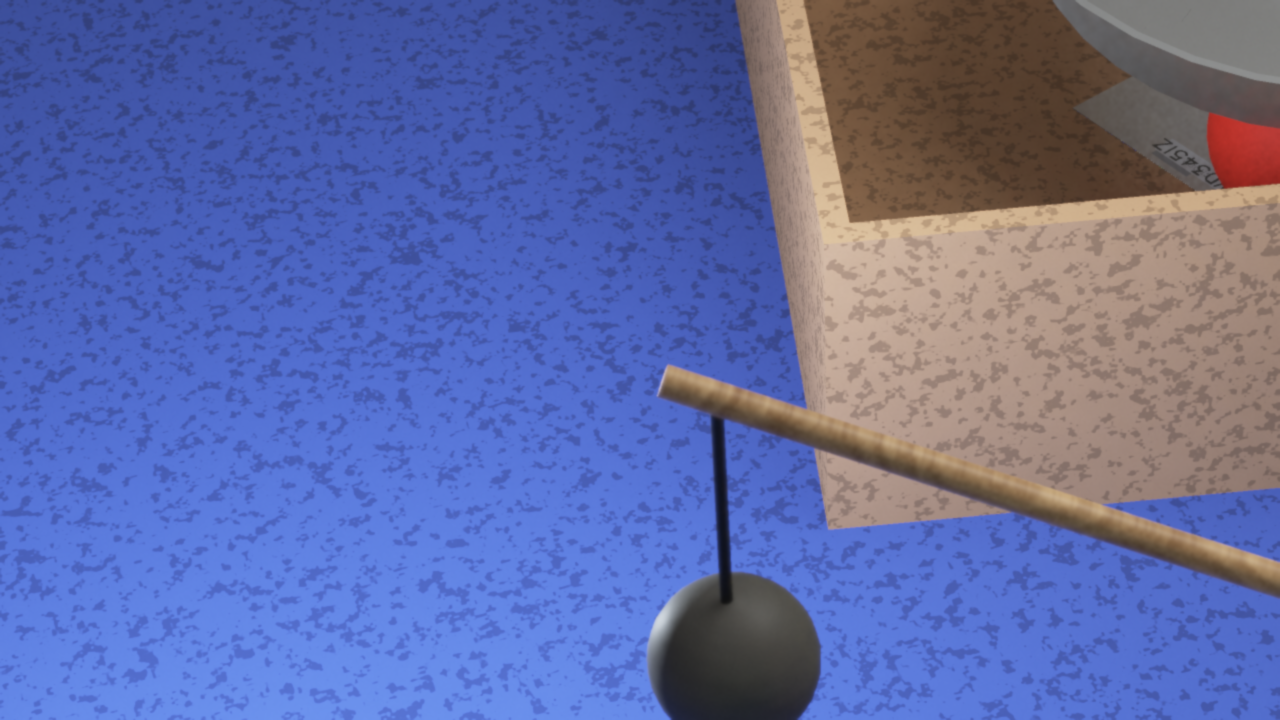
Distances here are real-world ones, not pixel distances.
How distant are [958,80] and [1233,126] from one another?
0.140 metres

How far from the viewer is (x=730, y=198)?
1.045 m

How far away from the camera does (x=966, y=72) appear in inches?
42.89

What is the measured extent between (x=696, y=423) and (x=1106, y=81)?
9.39 inches

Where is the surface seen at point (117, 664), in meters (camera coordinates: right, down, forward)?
(-0.164, 0.096, 0.889)

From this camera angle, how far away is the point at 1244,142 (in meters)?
0.973

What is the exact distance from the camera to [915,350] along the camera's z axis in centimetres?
86.6

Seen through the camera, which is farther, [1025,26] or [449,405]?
[1025,26]

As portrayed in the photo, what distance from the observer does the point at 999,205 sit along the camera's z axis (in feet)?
3.375

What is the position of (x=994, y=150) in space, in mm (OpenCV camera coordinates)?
(132, -78, 1053)

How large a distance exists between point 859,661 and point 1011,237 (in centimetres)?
14.0

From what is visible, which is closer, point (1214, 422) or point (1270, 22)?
point (1214, 422)

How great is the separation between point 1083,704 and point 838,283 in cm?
14.7

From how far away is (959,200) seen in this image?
1.032 metres

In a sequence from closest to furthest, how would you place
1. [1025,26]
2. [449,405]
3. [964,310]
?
1. [964,310]
2. [449,405]
3. [1025,26]

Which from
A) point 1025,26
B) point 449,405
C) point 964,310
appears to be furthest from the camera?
point 1025,26

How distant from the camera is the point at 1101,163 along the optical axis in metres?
1.043

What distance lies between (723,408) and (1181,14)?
0.598 meters

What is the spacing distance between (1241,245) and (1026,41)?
0.889 feet

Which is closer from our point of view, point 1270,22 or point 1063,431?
point 1063,431

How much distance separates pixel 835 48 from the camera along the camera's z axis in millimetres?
1106

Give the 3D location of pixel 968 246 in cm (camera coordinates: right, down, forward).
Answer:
(9.7, -3.4, 84.0)

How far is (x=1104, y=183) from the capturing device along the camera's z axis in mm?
1035
